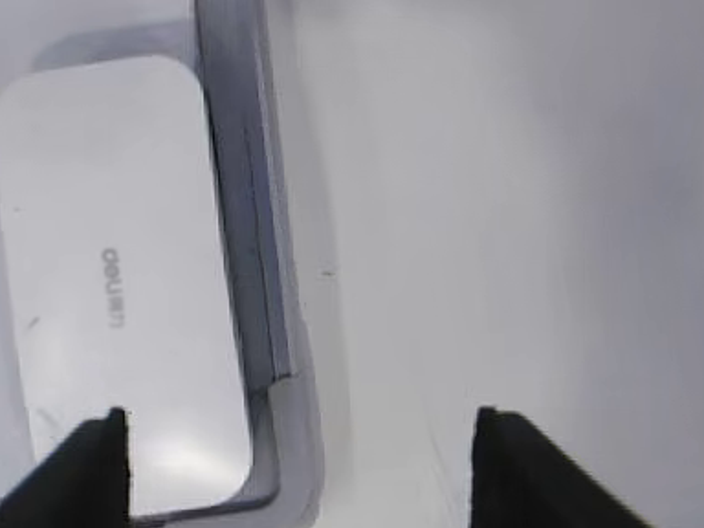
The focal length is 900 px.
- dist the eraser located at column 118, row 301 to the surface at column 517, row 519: 17 centimetres.
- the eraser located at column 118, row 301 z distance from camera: 25 centimetres.
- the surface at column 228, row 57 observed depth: 28 centimetres.
